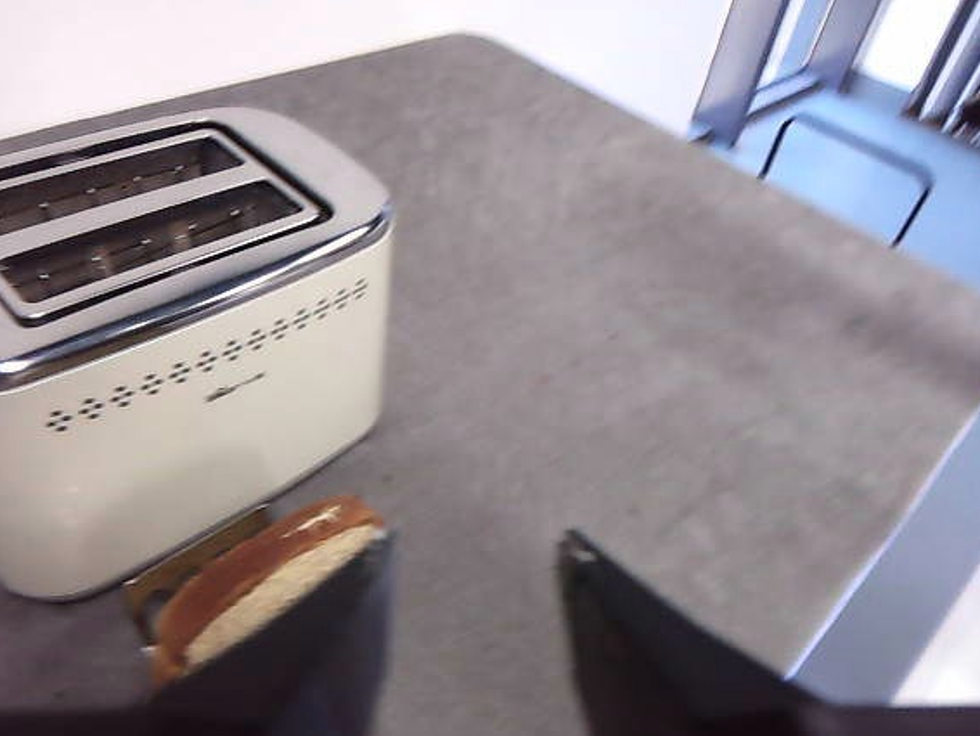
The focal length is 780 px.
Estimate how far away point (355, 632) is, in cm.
10.4
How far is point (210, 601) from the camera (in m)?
0.303
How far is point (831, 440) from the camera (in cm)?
60.6
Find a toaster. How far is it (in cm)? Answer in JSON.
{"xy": [151, 302], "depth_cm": 33.7}
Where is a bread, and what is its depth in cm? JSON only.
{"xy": [251, 584], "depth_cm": 29.1}
